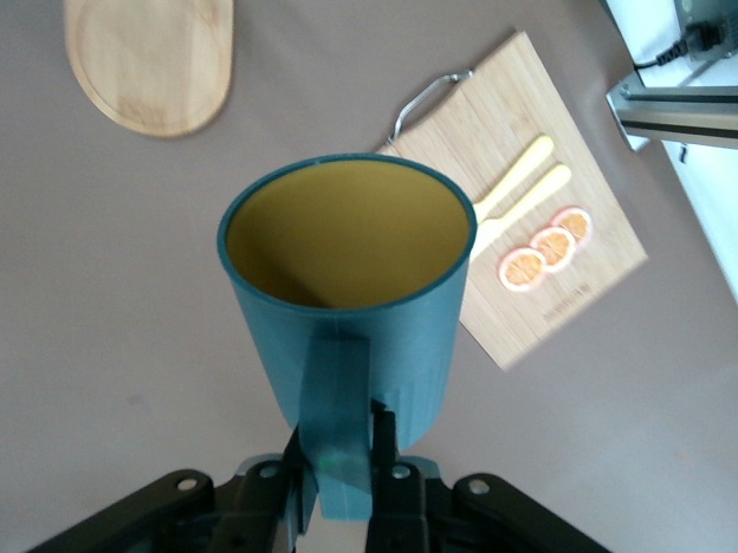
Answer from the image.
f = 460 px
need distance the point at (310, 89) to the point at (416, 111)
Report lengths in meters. 0.112 m
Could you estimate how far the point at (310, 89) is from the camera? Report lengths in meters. 0.459 m
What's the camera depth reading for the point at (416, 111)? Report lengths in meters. 0.482 m
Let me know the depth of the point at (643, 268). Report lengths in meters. 0.609 m
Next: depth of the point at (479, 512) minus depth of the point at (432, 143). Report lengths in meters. -0.382 m
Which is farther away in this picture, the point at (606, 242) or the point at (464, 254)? the point at (606, 242)
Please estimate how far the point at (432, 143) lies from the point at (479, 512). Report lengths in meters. 0.430 m
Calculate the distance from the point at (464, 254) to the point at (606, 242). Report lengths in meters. 0.511 m
